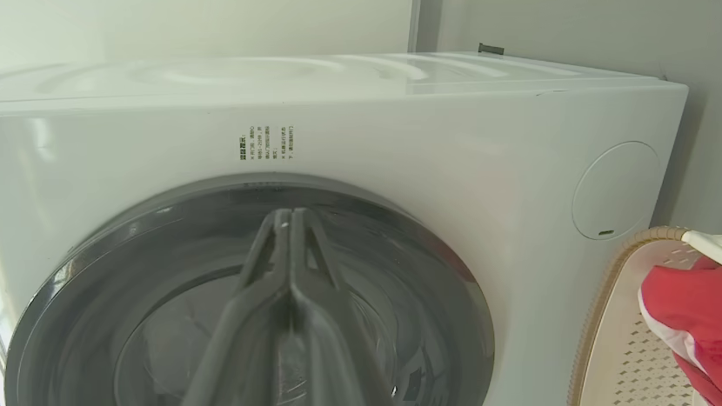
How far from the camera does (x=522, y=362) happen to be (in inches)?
21.79

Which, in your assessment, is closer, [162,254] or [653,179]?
[162,254]

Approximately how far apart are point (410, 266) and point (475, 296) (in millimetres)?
93

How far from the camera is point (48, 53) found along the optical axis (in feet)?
2.91

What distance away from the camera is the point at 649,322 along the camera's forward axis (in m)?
0.40

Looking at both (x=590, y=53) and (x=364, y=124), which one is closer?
(x=364, y=124)

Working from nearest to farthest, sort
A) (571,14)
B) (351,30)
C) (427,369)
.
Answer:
(427,369) → (571,14) → (351,30)

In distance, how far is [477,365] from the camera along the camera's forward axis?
19.10 inches

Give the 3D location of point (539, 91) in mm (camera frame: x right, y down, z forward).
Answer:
(171, -108, 442)

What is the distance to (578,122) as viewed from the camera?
0.46m

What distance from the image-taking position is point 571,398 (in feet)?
1.64

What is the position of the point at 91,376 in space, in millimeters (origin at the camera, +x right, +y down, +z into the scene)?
(-272, 176, 401)

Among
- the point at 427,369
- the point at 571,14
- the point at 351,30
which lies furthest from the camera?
the point at 351,30

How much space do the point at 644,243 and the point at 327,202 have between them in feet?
0.93

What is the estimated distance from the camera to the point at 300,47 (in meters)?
1.02

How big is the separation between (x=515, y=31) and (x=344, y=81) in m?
0.48

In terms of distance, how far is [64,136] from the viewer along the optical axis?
13.12 inches

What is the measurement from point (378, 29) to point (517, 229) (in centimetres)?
73.7

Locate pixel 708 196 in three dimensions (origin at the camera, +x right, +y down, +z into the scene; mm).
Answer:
(372, -6, 500)

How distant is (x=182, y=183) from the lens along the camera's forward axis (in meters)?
0.37

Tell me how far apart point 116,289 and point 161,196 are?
0.10m

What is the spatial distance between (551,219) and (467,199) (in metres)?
0.11
